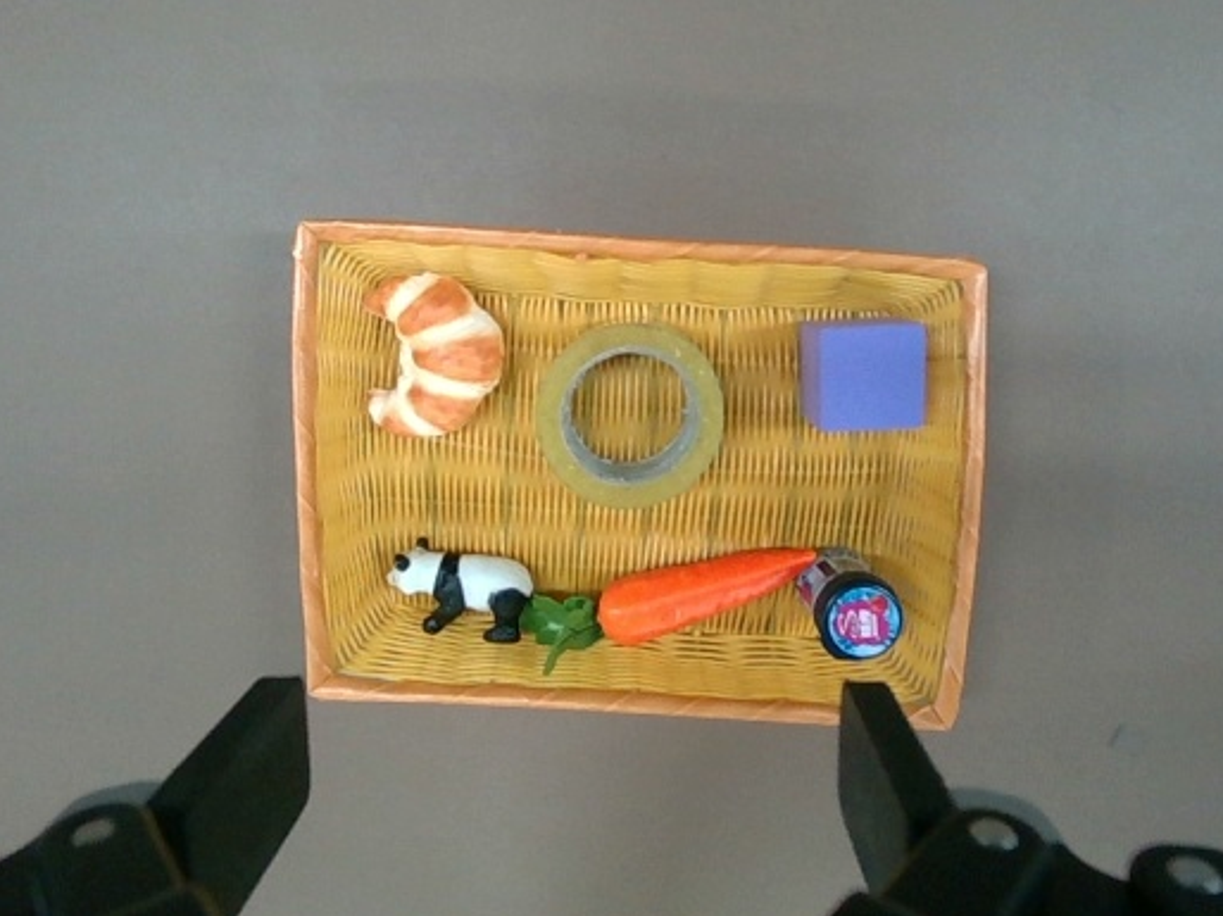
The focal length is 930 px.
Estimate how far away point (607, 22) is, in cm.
57.1
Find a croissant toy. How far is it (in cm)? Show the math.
Pixel: (450, 341)
Opposite edges: (432, 274), (439, 433)
Apparent size = √((439 - 432)² + (433 - 274)²) = 159 px
True size ≈ 9.5 cm
Depth = focal length × true size / apparent size = 930 × 9.5 / 159 = 55.6 cm
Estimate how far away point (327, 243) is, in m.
0.535
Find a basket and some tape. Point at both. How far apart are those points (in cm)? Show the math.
Basket: at (895, 496), depth ≈ 59.2 cm
Tape: at (610, 484), depth ≈ 55.6 cm
Difference in the image plane ≈ 18.3 cm
Depth difference = 59.2 - 55.6 = 3.6 cm
Total distance = √(difference in the image plane² + depth difference²) = √(18.3² + 3.6²) = 18.7 cm
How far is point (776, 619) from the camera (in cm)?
60.9
